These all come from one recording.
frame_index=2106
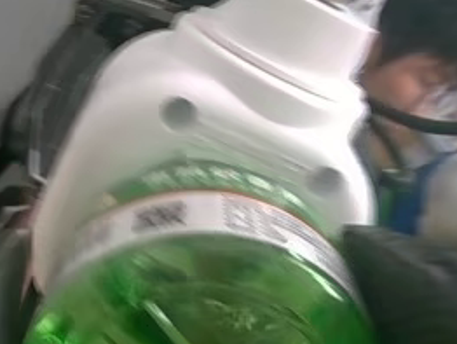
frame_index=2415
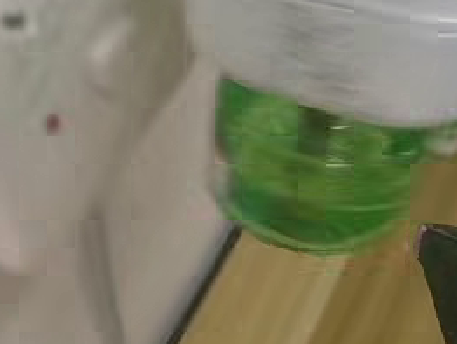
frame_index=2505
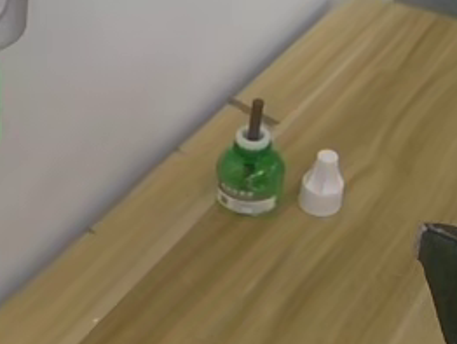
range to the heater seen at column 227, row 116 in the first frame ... 101 mm
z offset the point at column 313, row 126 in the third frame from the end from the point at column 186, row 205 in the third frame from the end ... 22 mm
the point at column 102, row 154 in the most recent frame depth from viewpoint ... 433 mm
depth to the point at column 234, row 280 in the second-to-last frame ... 349 mm
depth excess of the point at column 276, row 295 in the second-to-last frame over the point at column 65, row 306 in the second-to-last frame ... 132 mm
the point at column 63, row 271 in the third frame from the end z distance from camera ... 79 mm
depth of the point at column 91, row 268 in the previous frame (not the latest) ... 218 mm
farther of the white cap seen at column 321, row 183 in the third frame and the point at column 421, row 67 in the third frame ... the point at column 421, row 67 in the third frame
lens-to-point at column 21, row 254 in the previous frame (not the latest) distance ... 138 mm
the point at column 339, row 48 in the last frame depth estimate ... 605 mm
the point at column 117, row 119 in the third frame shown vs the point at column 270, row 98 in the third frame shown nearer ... the point at column 117, row 119 in the third frame shown
